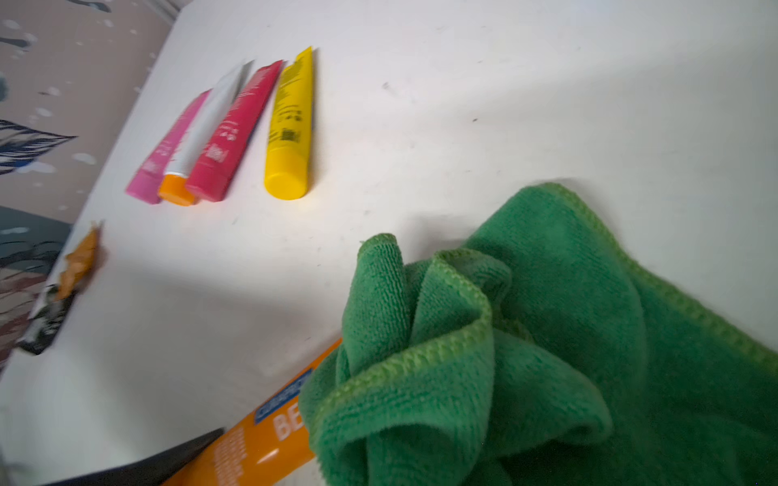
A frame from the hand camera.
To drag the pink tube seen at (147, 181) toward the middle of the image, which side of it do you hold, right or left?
Right
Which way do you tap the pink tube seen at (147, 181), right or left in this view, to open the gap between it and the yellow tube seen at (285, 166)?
Left
